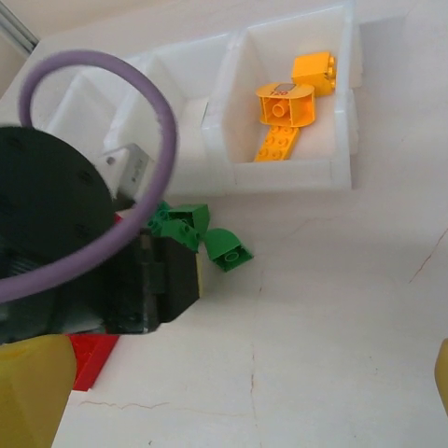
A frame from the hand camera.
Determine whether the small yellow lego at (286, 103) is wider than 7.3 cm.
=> no
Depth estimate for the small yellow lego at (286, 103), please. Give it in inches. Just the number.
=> 14
